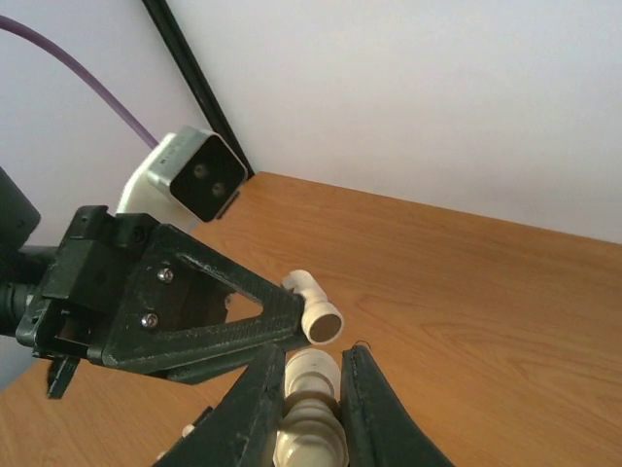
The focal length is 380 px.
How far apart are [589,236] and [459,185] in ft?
0.550

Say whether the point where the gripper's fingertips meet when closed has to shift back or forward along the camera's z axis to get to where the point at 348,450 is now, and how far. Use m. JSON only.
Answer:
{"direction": "back", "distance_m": 0.020}

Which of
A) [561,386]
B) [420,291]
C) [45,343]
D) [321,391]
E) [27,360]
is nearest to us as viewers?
[321,391]

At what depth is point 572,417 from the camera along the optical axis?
12.96 inches

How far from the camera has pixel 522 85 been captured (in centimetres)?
39.2

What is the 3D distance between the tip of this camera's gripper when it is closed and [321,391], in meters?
0.006

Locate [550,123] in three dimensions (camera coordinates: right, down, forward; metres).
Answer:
(0.255, -0.117, 0.402)

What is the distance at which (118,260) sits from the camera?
0.565 feet

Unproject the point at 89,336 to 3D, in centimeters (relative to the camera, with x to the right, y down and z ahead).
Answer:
(-9.6, 4.5, 16.3)

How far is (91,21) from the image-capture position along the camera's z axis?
0.608m

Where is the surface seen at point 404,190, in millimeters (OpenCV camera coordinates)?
(150, -69, 614)

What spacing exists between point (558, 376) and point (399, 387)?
0.150 metres

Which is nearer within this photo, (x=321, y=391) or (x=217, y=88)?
(x=321, y=391)

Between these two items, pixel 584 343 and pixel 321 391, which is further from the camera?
pixel 584 343

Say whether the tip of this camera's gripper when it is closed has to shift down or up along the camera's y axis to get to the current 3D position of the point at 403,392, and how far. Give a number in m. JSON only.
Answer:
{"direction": "down", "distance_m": 0.132}

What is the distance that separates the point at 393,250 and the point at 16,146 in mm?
591

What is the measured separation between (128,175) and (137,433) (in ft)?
1.457

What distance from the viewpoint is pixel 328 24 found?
0.486 m

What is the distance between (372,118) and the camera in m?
0.550

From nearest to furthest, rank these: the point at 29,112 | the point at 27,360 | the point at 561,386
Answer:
the point at 561,386 < the point at 29,112 < the point at 27,360

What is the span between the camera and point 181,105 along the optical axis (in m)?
0.742

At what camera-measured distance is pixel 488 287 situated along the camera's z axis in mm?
453

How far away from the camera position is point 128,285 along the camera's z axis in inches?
6.72

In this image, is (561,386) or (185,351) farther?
(561,386)

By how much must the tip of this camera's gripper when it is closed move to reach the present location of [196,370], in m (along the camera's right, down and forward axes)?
(-0.056, 0.032, 0.086)

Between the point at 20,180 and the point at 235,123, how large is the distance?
384 mm
